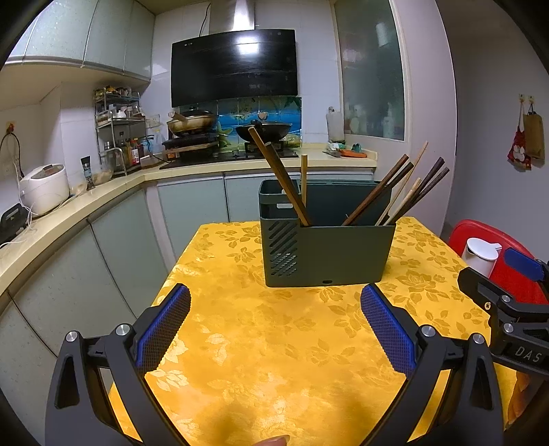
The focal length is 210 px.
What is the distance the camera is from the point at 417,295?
0.293 meters

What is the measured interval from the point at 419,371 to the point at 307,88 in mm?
1610

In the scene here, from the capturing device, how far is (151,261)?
1.010m

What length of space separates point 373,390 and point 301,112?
5.072 feet

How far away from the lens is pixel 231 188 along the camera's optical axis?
0.991 meters

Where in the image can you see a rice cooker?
(45, 188)

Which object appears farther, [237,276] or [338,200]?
[237,276]

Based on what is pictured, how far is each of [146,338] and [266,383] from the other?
0.194m

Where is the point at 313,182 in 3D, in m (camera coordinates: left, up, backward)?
(-0.062, 0.072, -0.323)

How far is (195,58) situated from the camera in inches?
39.09

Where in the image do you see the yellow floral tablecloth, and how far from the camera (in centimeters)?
[268,343], 25.0 centimeters

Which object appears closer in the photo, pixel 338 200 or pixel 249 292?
pixel 338 200

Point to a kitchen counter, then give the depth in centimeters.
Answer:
(103, 195), 61.6 centimeters

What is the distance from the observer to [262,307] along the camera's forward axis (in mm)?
309

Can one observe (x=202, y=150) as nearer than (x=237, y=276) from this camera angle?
No

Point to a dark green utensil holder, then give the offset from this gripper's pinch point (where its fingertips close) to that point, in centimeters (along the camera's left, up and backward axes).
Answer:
(329,254), offset (-8.6, -0.5, -18.4)

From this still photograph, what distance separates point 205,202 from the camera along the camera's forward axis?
1.013 meters

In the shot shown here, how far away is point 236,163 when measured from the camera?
93.3 centimetres

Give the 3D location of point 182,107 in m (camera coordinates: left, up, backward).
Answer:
(0.660, 0.874, -1.245)

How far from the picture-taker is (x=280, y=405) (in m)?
0.169

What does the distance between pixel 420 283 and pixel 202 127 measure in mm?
1207
